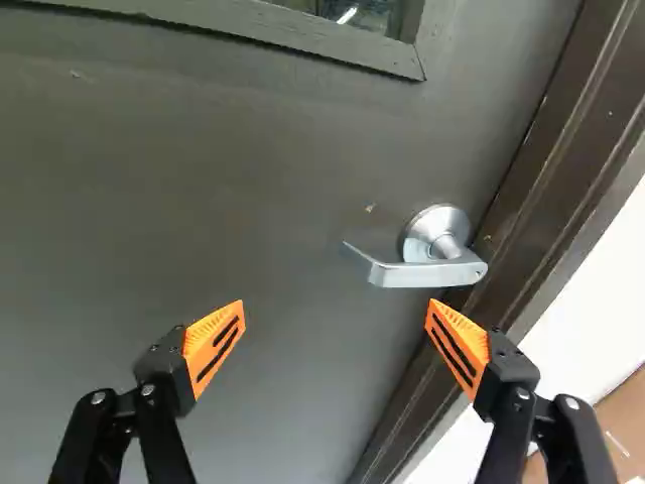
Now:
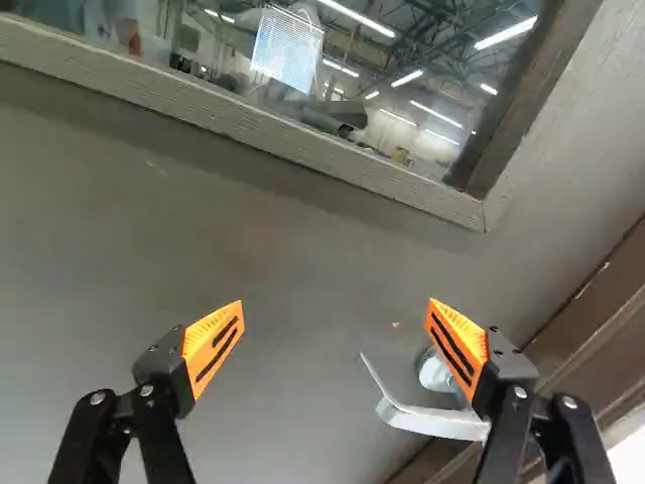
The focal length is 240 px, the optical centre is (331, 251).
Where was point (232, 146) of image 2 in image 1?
[151, 32]
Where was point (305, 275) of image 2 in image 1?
[269, 171]
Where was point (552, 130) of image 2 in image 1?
out of view
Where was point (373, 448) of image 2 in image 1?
[382, 344]
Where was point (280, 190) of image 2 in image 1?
[215, 73]
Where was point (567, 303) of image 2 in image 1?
[518, 149]
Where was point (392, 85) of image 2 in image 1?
out of view
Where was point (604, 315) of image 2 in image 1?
[549, 145]
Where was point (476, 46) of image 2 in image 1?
out of view
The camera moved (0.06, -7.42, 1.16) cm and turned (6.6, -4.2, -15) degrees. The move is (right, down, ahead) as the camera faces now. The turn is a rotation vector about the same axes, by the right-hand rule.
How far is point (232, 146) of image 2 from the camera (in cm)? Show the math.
In image 1: (151, 32)
Lens distortion: too large to triangulate
Depth by eye ≈ 15.6 cm
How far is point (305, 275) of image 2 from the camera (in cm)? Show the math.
In image 1: (269, 171)
Lens distortion: small
Without the rotation = (269, 171) rotated by (-6.6, 4.2, 15) degrees = (307, 191)
Parallax in y = 191 - 275 = -84 px
Pixels from centre = 191 - 251 = -60 px
Depth = (focal length × move down - pixels from centre × move ahead) / parallax = (240 × (-7.42) - (-60) × 1.16) / (-84) = (-1780.8 - (-69.6)) / (-84) = -1711.2 / (-84) = 20.4 cm
